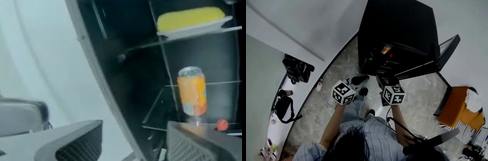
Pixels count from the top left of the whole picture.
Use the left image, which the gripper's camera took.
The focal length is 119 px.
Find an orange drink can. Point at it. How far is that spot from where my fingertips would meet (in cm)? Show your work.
Where the fingertips would meet: at (130, 120), depth ≈ 10.7 cm
Orange drink can: at (192, 92), depth ≈ 26.4 cm
Forward = object depth - fingertip depth = 26.4 - 10.7 = 15.7 cm
Right of the fingertips ≈ 13.5 cm
Down from the fingertips ≈ 1.2 cm
Total distance = √(forward² + right² + down²) = √(15.7² + 13.5² + 1.2²) = 20.7 cm
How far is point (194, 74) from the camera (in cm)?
26.3
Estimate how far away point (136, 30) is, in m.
0.345
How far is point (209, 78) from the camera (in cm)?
40.7
